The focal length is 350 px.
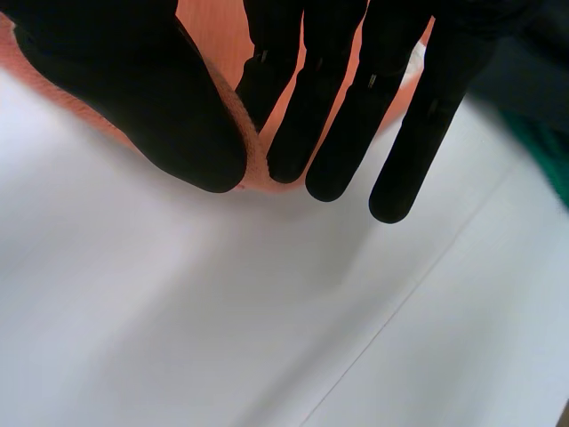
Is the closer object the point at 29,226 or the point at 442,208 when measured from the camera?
the point at 29,226

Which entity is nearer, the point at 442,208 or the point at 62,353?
the point at 62,353

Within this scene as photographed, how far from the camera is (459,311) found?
0.861ft

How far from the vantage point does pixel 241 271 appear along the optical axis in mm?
222

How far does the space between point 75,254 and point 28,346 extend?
5.5 centimetres

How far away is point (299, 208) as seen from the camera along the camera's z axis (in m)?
0.235

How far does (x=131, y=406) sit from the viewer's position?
0.656 feet

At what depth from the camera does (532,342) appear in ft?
0.894

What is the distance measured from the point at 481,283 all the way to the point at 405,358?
3.37 inches

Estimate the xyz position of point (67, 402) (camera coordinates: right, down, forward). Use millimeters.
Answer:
(-120, 108, 195)

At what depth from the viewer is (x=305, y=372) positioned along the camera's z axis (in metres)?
0.224

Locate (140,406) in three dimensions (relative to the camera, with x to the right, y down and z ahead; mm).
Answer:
(-81, 114, 201)

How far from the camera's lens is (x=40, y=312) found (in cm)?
19.8

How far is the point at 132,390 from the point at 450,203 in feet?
0.837

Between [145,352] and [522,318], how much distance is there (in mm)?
278

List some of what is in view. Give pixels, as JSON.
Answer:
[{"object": "orange cloth", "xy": [253, 169]}]

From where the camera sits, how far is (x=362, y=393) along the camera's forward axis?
23.7cm
